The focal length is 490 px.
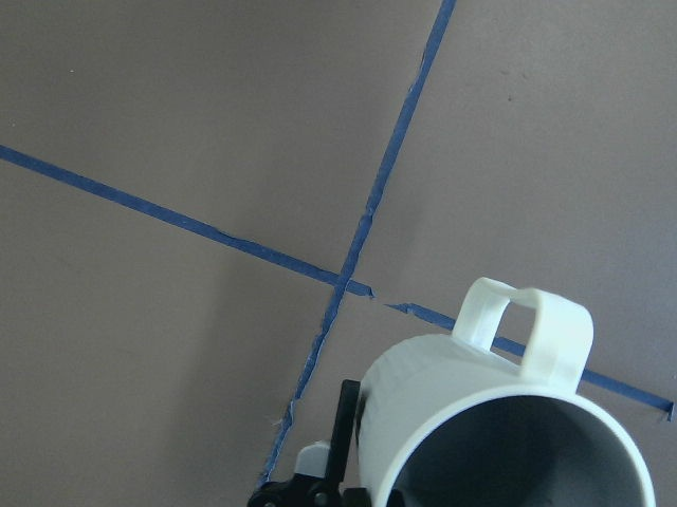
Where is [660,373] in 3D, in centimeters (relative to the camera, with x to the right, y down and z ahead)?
(27.3, 10.0, 41.6)

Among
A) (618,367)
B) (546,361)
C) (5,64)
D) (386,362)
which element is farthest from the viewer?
(618,367)

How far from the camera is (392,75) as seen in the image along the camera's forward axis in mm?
386

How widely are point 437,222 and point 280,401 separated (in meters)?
0.194

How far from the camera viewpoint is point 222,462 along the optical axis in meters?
0.404

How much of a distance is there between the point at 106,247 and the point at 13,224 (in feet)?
0.240

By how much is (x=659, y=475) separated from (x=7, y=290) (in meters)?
0.564

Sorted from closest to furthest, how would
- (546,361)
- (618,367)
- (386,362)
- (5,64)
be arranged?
(546,361) → (386,362) → (5,64) → (618,367)

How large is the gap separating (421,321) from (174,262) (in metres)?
0.204

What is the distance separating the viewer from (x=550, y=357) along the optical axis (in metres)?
0.179

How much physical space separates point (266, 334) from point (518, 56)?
0.300 meters

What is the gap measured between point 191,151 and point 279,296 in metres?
0.133

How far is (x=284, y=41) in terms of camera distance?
0.380 metres

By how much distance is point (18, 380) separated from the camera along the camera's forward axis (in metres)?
0.390

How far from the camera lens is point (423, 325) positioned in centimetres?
40.3

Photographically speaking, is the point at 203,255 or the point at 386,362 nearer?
the point at 386,362

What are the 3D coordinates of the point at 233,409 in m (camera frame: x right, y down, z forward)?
(-0.086, 0.125, 0.401)

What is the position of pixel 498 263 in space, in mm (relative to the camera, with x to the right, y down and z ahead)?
(130, 6, 402)

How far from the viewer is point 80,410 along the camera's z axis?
395 mm

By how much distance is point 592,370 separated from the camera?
41.3cm

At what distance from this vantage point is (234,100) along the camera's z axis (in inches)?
15.03

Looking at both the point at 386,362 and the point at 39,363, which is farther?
the point at 39,363

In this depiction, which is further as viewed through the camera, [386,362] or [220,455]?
[220,455]
